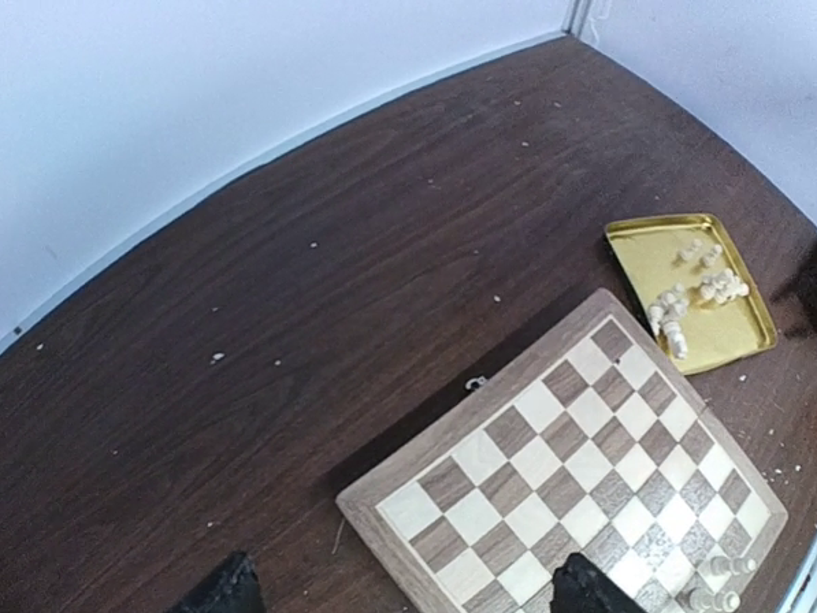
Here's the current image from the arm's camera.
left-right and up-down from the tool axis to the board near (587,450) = right 13.6 cm, down 12.1 cm
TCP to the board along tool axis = 20.0 cm
